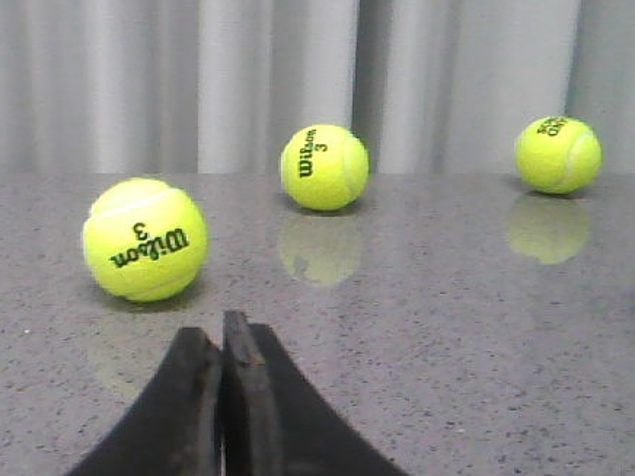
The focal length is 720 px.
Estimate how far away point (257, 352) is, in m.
0.101
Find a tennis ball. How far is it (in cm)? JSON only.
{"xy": [146, 235], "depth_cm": 36.6}
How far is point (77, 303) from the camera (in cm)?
39.4
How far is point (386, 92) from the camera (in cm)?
65.9
